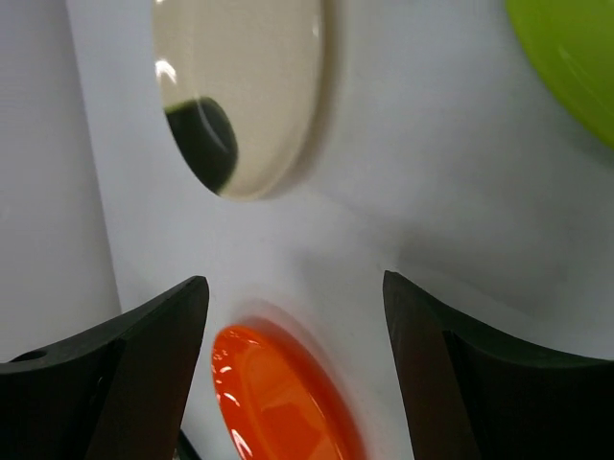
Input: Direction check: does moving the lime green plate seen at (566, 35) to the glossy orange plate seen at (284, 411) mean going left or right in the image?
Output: Left
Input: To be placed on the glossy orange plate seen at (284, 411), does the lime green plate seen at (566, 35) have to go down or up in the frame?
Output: Down
